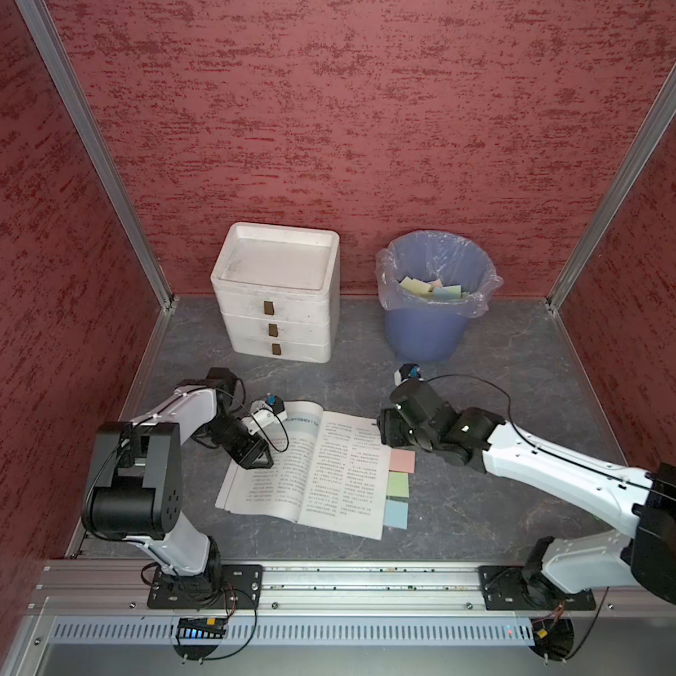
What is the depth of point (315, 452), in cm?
91.4
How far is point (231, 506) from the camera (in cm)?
84.7
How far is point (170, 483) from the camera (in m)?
0.482
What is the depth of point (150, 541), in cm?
48.6
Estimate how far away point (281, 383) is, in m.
1.046
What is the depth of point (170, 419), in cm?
52.7
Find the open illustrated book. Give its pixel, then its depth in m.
(329, 471), 0.885 m
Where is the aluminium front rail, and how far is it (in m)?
(299, 587), 0.767 m
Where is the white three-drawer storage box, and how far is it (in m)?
(279, 298), 0.911 m
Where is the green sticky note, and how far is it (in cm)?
(397, 485), 87.8 cm
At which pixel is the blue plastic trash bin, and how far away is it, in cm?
(430, 302), 84.6 cm
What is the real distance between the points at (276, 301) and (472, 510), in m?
0.613
